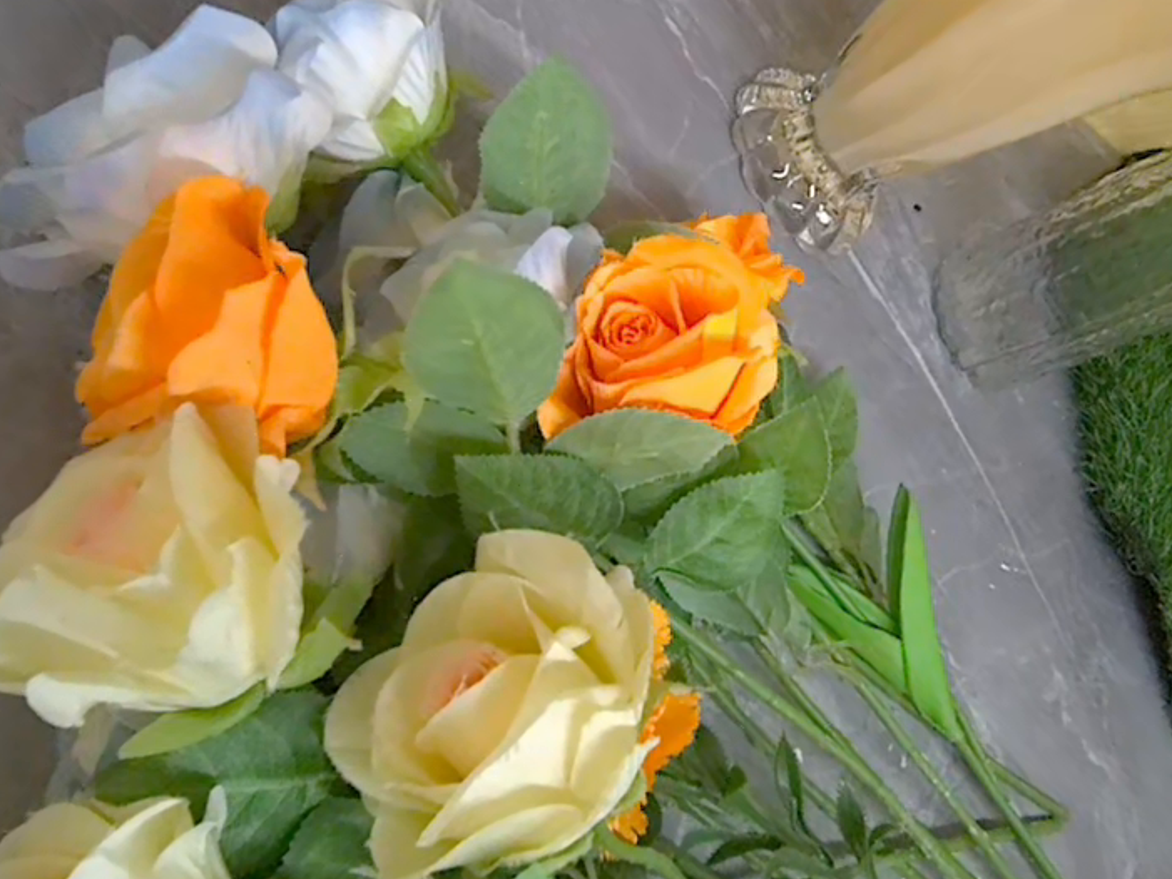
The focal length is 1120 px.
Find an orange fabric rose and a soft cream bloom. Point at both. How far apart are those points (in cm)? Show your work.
Orange fabric rose: at (216, 328), depth ~ 26.2 cm
Soft cream bloom: at (139, 587), depth ~ 22.7 cm
Gap across the image ~ 5.1 cm
Depth gap = 26.2 - 22.7 = 3.5 cm
Total distance = sqrt(gap across the image**2 + depth gap**2) = sqrt(5.1**2 + 3.5**2) = 6.2 cm
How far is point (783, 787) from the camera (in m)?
0.438
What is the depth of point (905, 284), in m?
0.598
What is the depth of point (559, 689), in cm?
25.6
